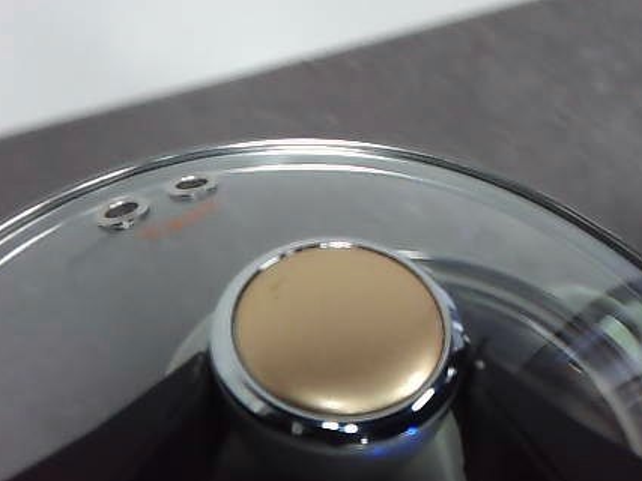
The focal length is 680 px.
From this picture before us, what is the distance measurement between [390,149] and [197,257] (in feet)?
0.241

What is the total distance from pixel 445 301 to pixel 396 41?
30.48 inches

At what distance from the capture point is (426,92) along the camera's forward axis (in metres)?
0.759

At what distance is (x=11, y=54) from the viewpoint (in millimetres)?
674

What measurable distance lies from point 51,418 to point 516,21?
841mm

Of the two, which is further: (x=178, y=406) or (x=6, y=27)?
(x=6, y=27)

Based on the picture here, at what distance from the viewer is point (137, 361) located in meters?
0.161

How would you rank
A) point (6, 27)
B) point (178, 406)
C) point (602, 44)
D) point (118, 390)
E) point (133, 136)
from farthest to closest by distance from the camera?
point (602, 44), point (133, 136), point (6, 27), point (118, 390), point (178, 406)

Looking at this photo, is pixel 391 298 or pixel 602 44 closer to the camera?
pixel 391 298

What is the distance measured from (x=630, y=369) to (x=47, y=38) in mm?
657

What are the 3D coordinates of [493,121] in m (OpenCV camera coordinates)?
(0.183, -0.127, 0.716)

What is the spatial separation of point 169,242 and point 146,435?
98 mm

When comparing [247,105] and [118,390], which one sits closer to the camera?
[118,390]

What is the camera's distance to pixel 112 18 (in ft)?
2.266

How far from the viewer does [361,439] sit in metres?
0.101

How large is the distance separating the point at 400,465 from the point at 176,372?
0.040 meters

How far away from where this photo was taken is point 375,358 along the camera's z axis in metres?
0.109

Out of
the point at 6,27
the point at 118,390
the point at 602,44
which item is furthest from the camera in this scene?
the point at 602,44

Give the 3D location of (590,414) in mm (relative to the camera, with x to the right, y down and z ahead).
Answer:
(63, 41, 160)

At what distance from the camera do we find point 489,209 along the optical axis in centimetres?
20.2

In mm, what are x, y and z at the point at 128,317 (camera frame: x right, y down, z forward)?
(-47, 19, 170)

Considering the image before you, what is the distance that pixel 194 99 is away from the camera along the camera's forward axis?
2.526 feet

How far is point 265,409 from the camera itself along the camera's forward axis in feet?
0.339
